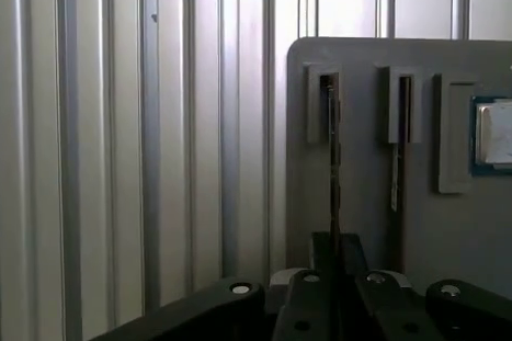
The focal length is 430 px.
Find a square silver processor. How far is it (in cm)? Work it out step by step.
Position in the image: (508, 124)
Endpoints: (507, 167), (509, 99)
Size in the image = √((509 − 507)² + (167 − 99)²) = 68 px
Real size ≈ 3.3 cm
Distance from the camera = focal length × real size ÷ size in the image = 430 × 3.3 ÷ 68 = 20.9 cm
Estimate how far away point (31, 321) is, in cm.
21.7
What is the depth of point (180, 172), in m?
0.217
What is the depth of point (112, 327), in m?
0.219
